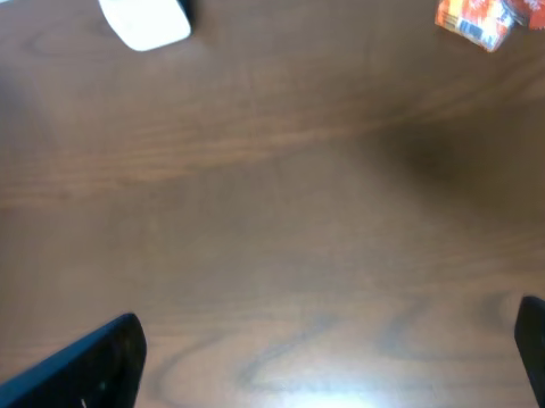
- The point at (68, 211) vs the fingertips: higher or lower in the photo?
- Higher.
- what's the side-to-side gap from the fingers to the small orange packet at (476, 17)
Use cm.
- Right 15.8 centimeters.
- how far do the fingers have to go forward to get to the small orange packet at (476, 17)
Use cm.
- 35.0 centimeters.
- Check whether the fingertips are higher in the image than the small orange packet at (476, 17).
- No.
